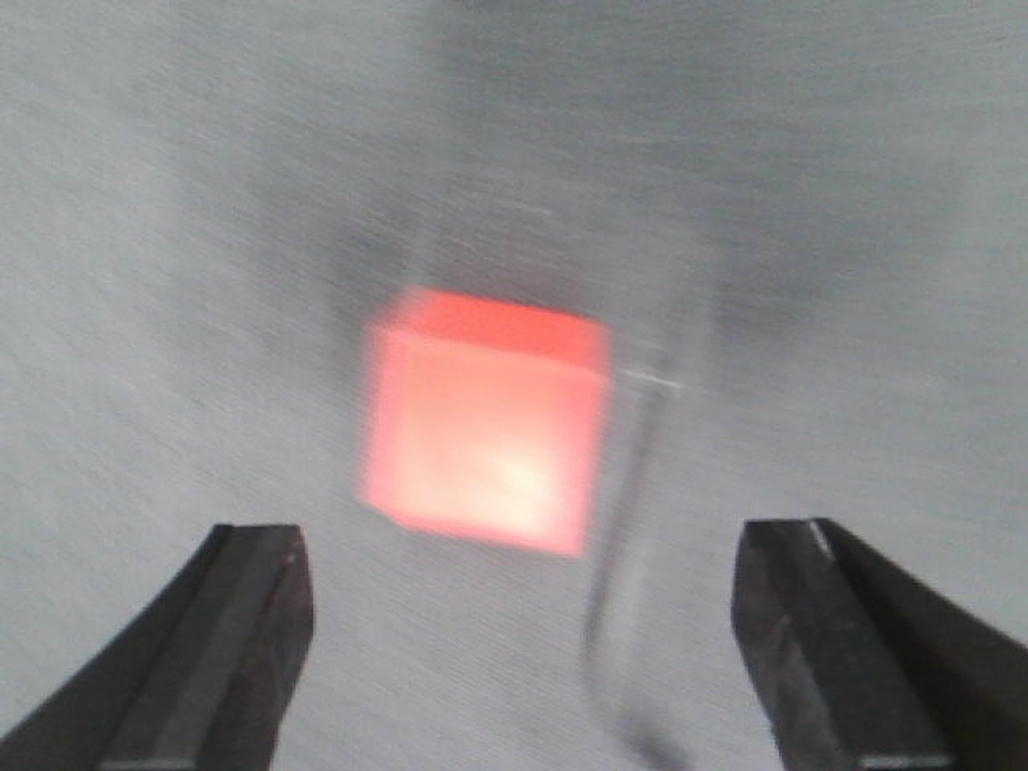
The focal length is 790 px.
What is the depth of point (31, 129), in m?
0.159
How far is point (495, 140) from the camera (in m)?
0.150
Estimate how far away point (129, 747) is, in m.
0.070
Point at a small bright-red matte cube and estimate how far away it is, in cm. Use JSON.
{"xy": [487, 394], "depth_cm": 12.7}
